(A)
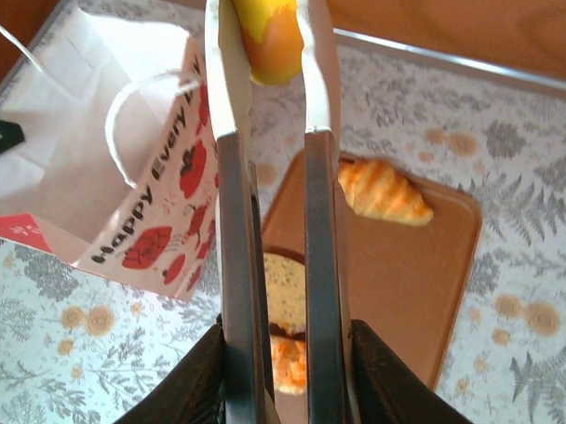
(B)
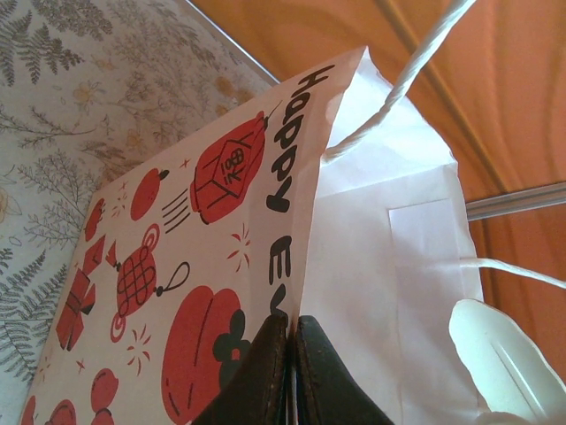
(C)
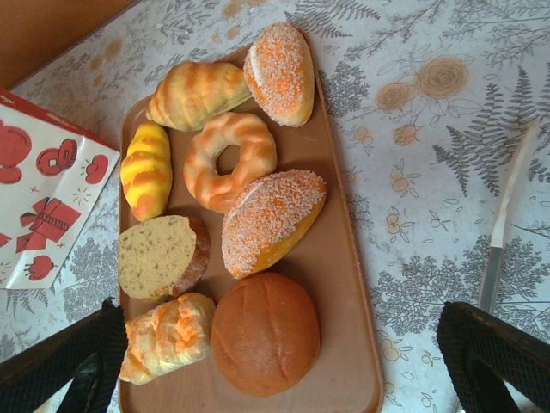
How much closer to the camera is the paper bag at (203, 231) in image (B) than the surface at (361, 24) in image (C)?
179 mm
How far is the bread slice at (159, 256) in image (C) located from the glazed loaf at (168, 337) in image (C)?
87 mm
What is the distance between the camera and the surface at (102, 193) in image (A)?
399 mm
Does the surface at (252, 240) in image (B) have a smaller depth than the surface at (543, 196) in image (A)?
yep
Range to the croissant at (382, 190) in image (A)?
458 mm
